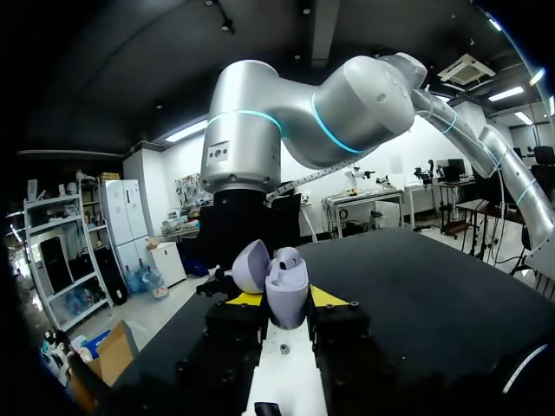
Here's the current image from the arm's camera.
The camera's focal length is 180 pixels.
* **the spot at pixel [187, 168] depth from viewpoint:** 3.1 meters
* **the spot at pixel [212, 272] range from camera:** 2.4 meters
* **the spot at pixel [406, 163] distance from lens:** 2.8 meters
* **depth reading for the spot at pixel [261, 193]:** 0.2 meters
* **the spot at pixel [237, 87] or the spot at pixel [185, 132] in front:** the spot at pixel [237, 87]
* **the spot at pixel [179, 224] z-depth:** 2.9 meters
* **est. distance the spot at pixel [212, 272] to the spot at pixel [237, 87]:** 2.6 meters
